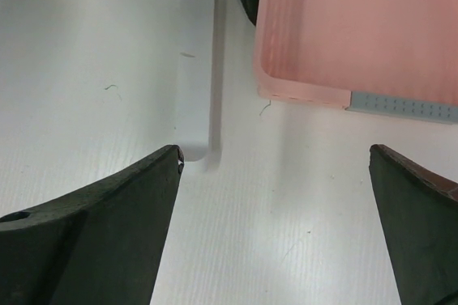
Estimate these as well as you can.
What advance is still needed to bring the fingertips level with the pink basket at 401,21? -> The gripper's remaining advance to be level with the pink basket at 401,21 is 19 centimetres.
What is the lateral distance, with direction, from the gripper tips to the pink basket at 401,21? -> Centering the tool tip on the pink basket at 401,21 calls for a sideways translation of 12 centimetres right.
